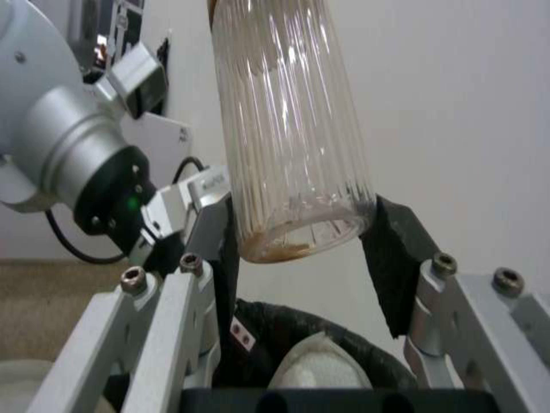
the spot at <510, 138>-the spot at <89, 291> closer to camera - The spot at <510, 138>
Distance (the spot at <281, 82>, the spot at <510, 138>) - 12.3 in
depth of the spot at <467, 343> - 2.6 in
lens-to-spot at <281, 82> distance - 4.1 in
the spot at <436, 331> → the spot at <53, 263> length - 40.8 in
the spot at <53, 263> distance from lens - 32.8 in
the spot at <436, 331> distance from viewpoint - 3.3 in
camera range to the spot at <443, 143> - 13.6 in
